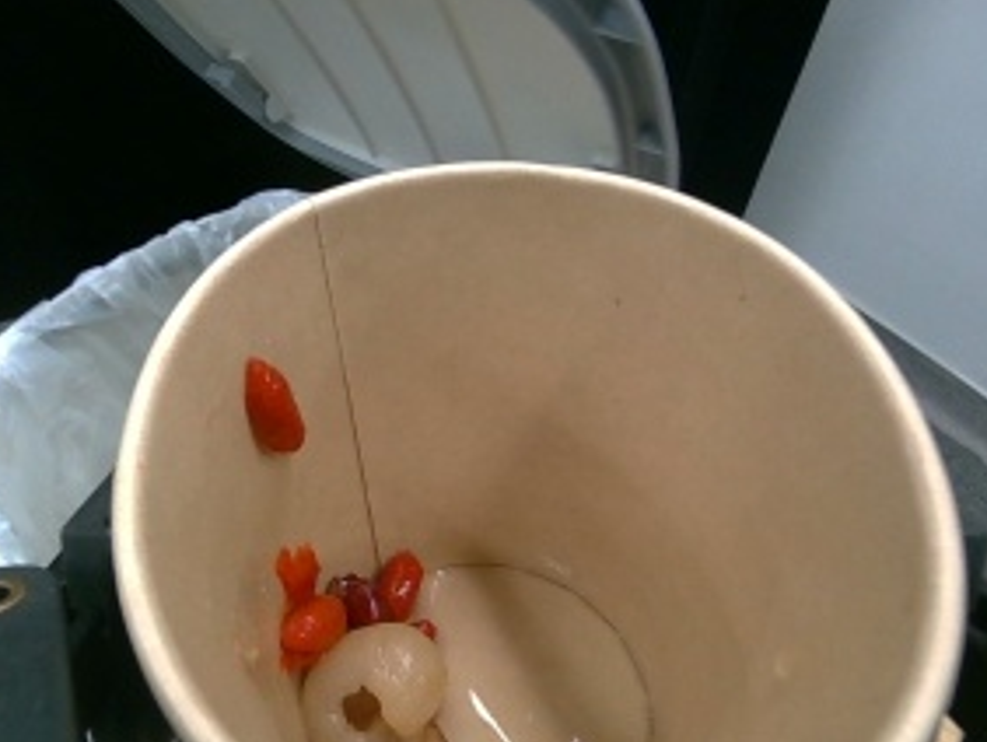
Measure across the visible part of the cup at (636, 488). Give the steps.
Real span ≈ 7.6 cm
Endpoints: (117, 488), (946, 488)
Span in the image = 946 − 117 = 829 px
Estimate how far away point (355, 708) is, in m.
0.11
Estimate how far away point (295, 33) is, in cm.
24.8
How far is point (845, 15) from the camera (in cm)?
134.9
